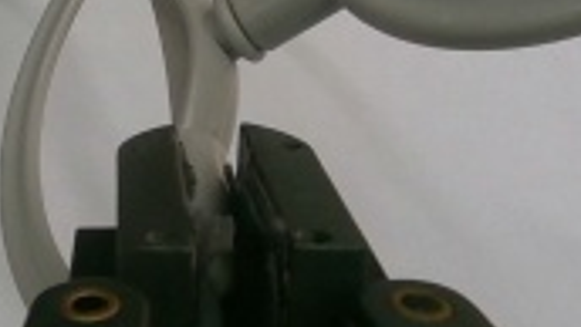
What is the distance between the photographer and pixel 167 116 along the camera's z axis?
0.291 m

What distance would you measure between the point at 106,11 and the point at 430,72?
142 mm

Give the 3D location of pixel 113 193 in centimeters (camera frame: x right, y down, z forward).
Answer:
(-6.7, 1.2, 27.0)

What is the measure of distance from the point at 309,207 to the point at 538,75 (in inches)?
11.03

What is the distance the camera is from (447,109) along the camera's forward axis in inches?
12.71

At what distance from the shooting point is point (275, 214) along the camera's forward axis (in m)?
0.084

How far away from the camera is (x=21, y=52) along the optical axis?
291 millimetres

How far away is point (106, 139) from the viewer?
0.919 ft

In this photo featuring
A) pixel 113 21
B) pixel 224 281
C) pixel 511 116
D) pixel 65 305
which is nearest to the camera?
pixel 65 305

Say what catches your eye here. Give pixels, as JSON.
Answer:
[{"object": "hanger", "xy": [204, 85]}]

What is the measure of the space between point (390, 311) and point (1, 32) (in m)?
0.264

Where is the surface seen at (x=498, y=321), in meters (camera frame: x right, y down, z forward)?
(0.072, 0.057, 0.282)

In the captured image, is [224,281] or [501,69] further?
[501,69]

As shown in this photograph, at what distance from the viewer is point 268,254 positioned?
81mm

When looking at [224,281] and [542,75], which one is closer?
[224,281]

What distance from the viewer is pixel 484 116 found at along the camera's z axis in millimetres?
326

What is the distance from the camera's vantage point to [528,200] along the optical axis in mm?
310

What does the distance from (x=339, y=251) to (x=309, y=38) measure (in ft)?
0.838
